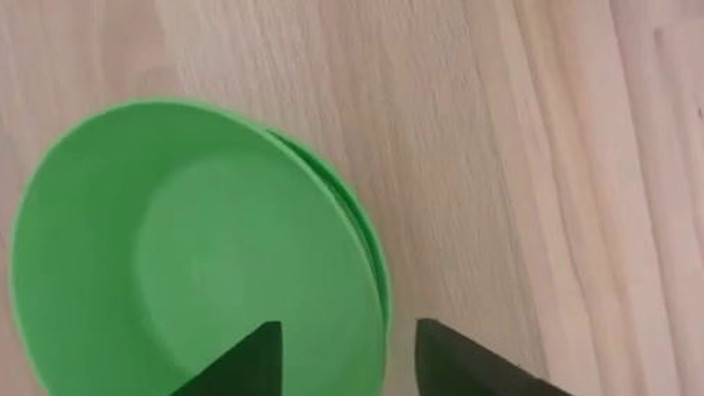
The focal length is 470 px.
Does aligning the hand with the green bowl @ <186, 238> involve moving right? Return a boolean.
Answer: False
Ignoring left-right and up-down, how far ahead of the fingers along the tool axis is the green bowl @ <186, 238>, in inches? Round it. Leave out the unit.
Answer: 3
